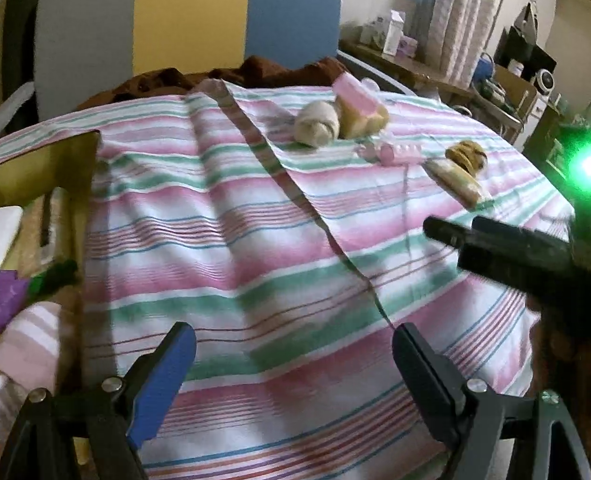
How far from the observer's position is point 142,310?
0.17 meters

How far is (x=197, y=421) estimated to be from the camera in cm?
12.8

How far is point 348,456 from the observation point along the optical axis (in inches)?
5.12

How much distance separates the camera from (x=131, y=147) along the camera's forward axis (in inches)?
11.03

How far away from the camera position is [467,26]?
1071 millimetres

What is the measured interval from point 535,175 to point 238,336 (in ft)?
2.64

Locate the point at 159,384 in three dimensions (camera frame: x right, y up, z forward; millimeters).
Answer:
(-44, -46, 77)

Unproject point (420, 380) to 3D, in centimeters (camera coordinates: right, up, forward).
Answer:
(4.2, -4.6, 8.1)

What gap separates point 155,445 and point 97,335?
0.07m

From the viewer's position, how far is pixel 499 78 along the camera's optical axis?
5.161 ft

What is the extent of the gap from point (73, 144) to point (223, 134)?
179mm

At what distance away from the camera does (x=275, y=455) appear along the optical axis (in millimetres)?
126

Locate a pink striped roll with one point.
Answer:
[25, 344]

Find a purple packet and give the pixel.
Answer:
[0,302]

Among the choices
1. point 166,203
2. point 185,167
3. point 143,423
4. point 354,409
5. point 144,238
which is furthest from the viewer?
point 185,167

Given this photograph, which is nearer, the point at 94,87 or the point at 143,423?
the point at 143,423

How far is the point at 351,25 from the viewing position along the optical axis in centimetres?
117.7

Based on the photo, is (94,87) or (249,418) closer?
(249,418)

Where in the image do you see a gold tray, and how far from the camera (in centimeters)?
[65,161], 21.7 centimeters

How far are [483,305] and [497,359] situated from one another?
5.3 centimetres
